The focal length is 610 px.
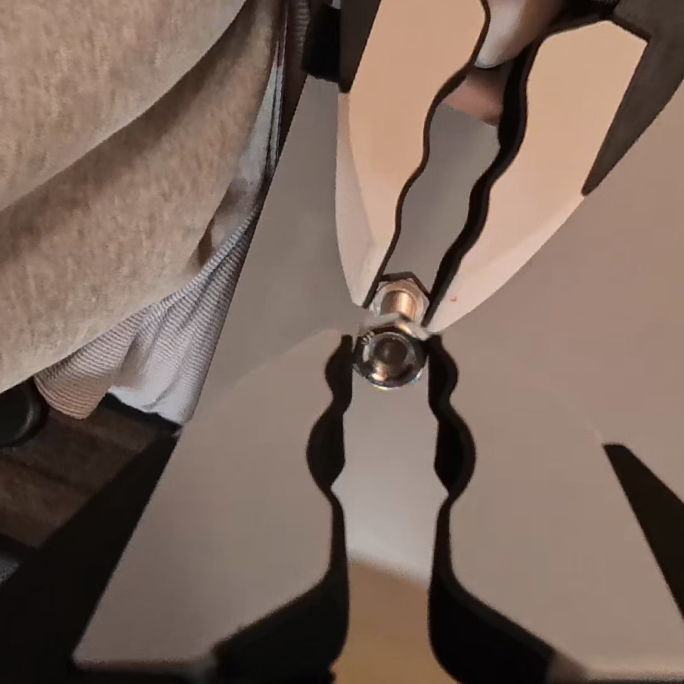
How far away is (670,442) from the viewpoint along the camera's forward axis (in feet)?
1.030

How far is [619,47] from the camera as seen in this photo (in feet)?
0.515

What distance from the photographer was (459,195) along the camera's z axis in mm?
296

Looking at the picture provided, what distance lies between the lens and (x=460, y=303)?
173 mm

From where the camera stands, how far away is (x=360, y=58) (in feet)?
0.522
